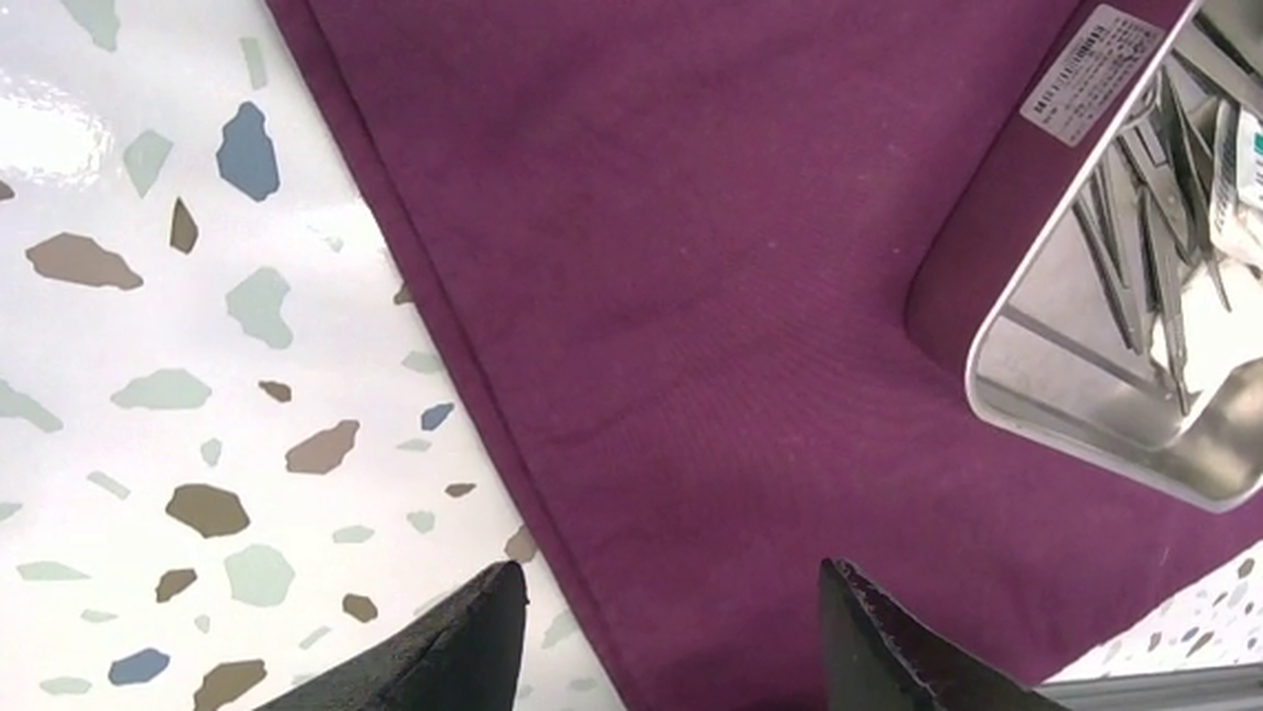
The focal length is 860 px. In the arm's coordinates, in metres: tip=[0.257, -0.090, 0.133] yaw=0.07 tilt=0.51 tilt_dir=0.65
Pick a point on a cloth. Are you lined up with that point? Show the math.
Cloth: at (665, 133)
Spot straight below the gripper: (504, 302)
Error right in the image ≈ 0.049 m
Error up in the image ≈ 0.042 m
Image right, in the arm's axes = (cos(yaw), sin(yaw)) = (cos(0.07), sin(0.07)) = (0.998, 0.070)
Image up, in the arm's axes = (-sin(yaw), cos(yaw)) = (-0.070, 0.998)
Move = error right × image right + error up × image up = 0.049 × (0.998, 0.070) + 0.042 × (-0.070, 0.998) = (0.046, 0.045) m
Target = tip + move = (0.257, -0.090) + (0.046, 0.045) = (0.303, -0.045) m
Distance to move = √(0.046² + 0.045²) = 0.064 m
Lined up (within 0.02 m)? 0.064 ≥ 0.02, so no
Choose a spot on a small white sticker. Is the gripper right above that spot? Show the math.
Small white sticker: at (1116, 43)
Spot straight below the gripper: (504, 302)
Error right in the image ≈ 0.186 m
Error up in the image ≈ 0.061 m
Image right, in the arm's axes = (cos(yaw), sin(yaw)) = (cos(0.07), sin(0.07)) = (0.998, 0.070)
Image up, in the arm's axes = (-sin(yaw), cos(yaw)) = (-0.070, 0.998)
Move = error right × image right + error up × image up = 0.186 × (0.998, 0.070) + 0.061 × (-0.070, 0.998) = (0.181, 0.074) m
Target = tip + move = (0.257, -0.090) + (0.181, 0.074) = (0.438, -0.016) m
Distance to move = √(0.181² + 0.074²) = 0.196 m
Lined up (within 0.02 m)? 0.196 ≥ 0.02, so no
